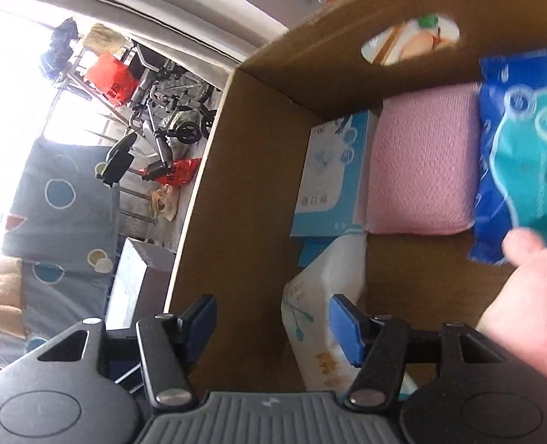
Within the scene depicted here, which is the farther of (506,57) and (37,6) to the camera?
(37,6)

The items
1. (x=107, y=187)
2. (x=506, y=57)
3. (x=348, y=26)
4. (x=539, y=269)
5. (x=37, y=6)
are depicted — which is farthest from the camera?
(x=107, y=187)

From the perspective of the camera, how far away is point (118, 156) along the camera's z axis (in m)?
1.713

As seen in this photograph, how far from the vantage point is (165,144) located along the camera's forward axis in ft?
4.952

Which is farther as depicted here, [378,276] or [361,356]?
[378,276]

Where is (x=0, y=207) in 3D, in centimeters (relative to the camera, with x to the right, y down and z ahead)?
(-192.5, -11.0, 172.4)

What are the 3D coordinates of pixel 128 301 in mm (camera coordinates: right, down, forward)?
(-486, 266, 1003)

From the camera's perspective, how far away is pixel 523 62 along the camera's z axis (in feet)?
0.456

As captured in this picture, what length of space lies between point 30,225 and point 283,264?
2154mm

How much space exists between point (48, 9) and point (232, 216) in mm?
1555

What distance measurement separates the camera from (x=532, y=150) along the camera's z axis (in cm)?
12.4

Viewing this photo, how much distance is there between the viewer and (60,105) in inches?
76.53

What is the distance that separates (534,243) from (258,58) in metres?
0.248

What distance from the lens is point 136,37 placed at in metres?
1.212

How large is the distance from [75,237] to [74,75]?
1.114m

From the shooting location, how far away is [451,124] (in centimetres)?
18.2

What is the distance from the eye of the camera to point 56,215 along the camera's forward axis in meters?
1.841

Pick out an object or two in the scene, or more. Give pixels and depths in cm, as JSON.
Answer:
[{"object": "pink pack", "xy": [425, 159], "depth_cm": 19.4}, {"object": "blue box", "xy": [332, 177], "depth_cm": 26.6}, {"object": "blue pack", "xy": [543, 155], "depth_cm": 11.9}]
